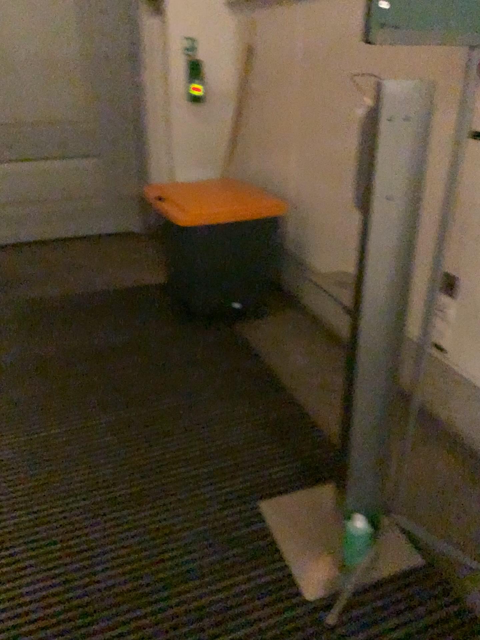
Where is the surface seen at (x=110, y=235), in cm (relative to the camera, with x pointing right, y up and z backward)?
(-110, 66, -457)

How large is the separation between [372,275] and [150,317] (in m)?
1.95

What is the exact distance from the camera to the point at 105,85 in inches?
165

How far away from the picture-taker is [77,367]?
258 centimetres

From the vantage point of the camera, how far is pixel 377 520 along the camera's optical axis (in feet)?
5.72

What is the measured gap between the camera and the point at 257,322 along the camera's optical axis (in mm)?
3051

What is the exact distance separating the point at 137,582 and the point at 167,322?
65.2 inches

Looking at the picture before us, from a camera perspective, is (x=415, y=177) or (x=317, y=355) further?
(x=317, y=355)

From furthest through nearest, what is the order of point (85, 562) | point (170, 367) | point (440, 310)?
point (170, 367)
point (440, 310)
point (85, 562)

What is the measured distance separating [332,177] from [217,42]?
1564 millimetres

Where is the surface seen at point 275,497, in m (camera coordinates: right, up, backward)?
(0.12, -0.63, -1.84)

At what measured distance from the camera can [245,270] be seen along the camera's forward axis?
9.95 feet

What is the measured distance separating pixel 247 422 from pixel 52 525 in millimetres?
840

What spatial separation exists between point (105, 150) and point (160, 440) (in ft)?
9.97

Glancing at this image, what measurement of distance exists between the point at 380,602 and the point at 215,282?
184cm

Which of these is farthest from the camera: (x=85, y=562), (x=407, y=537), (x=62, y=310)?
(x=62, y=310)

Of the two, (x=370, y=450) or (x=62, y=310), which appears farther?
(x=62, y=310)

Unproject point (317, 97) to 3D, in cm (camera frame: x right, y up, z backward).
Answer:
(38, 104, -258)

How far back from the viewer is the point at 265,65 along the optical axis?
9.94ft

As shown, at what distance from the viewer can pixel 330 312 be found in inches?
110

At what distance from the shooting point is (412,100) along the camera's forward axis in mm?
1132

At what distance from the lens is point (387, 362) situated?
1.48 meters

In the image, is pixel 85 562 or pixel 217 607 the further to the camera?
pixel 85 562
